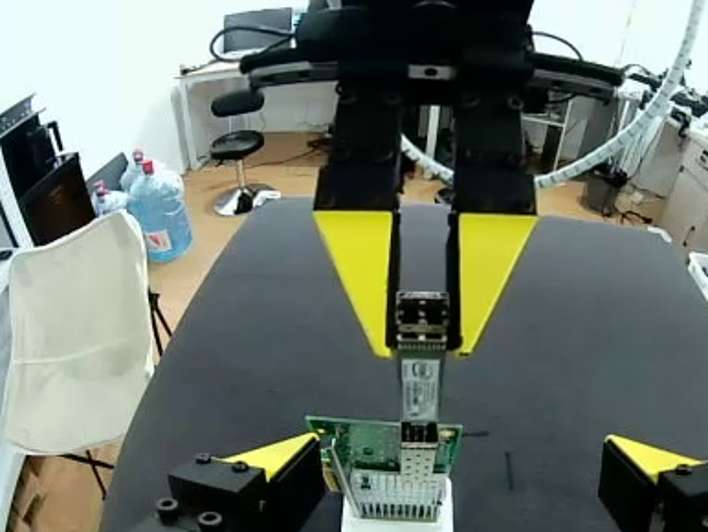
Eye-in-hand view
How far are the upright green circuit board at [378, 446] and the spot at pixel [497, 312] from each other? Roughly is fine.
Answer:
28 centimetres
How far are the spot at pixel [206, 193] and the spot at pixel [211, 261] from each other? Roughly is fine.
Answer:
80 centimetres
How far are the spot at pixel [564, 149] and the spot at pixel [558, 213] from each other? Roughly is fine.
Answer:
82 centimetres
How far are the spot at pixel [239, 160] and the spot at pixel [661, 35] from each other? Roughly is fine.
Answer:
292 centimetres
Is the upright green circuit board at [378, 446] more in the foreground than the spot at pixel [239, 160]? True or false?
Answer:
True.
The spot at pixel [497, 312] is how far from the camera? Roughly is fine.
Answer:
Around 39 centimetres.
